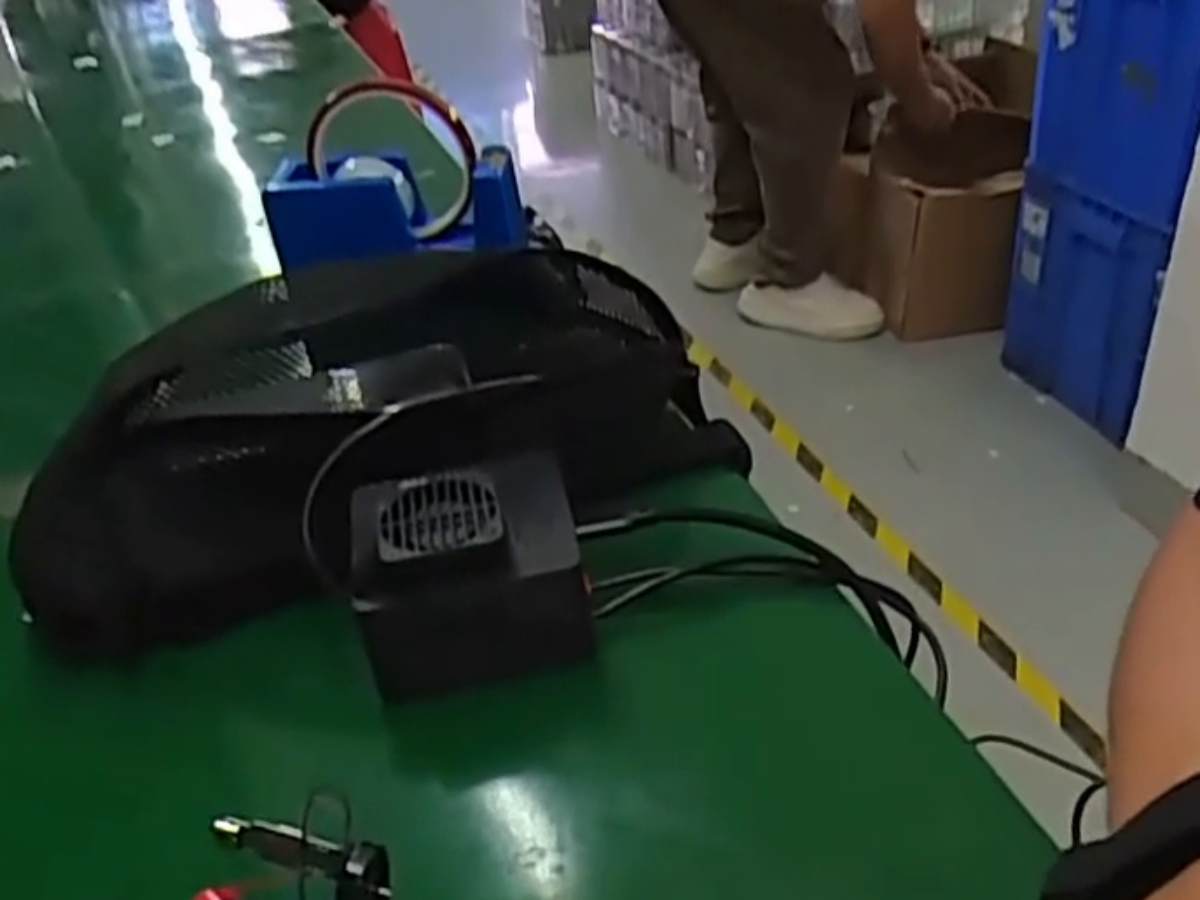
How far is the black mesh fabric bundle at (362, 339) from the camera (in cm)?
47.2
